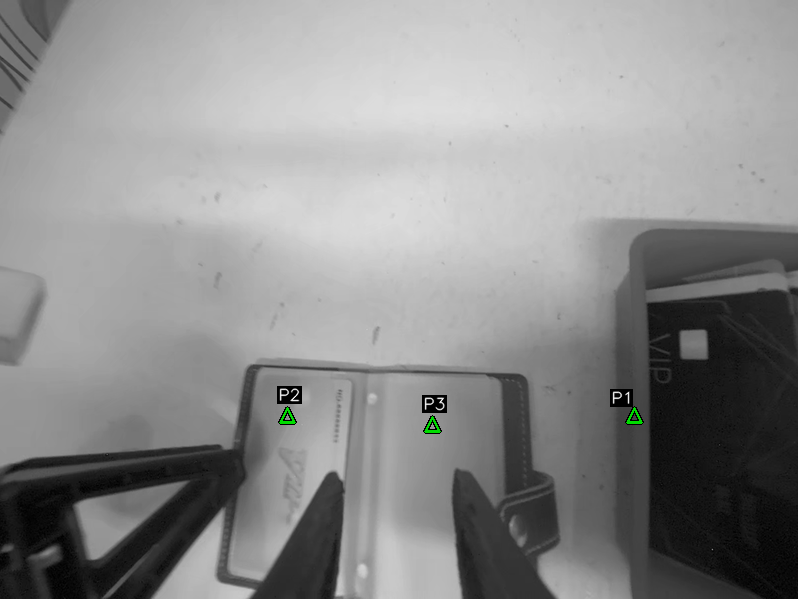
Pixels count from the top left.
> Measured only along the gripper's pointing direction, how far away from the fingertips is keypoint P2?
Roughly 7.5 cm
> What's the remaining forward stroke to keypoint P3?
Roughly 6.1 cm
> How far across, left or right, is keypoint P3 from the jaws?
Right 2.1 cm
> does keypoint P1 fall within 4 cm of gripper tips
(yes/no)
No
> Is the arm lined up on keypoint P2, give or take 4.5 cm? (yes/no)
No
